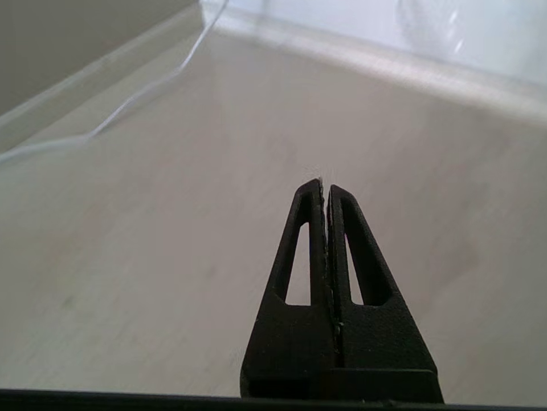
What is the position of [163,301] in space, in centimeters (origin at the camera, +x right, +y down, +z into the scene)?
(-12.3, 10.8, 41.8)

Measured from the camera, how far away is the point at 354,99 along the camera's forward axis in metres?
0.643

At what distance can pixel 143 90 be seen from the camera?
702 mm

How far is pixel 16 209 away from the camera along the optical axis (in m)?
0.530

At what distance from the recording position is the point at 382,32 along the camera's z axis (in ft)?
2.137

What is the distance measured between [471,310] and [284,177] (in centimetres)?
28.6

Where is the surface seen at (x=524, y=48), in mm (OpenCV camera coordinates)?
(382, -238, 549)

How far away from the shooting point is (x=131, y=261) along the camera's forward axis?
45.6 centimetres

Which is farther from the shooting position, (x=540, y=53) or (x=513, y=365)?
(x=540, y=53)

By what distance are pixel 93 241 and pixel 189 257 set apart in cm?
13.4

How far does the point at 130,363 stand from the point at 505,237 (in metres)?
0.452

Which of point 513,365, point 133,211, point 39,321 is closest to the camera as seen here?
point 513,365

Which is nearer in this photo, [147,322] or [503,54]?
[147,322]

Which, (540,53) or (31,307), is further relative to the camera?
(540,53)

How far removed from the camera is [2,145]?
2.022 feet

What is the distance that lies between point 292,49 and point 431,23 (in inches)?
10.84

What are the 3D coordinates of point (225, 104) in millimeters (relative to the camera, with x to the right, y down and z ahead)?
(-84, -176, 651)

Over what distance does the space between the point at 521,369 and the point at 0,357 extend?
20.79 inches

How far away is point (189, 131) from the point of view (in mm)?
611

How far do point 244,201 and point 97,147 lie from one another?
281 millimetres

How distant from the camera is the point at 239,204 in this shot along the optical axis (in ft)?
1.645

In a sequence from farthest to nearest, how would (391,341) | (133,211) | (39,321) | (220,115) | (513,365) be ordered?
1. (220,115)
2. (133,211)
3. (39,321)
4. (513,365)
5. (391,341)

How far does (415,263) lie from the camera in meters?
0.426
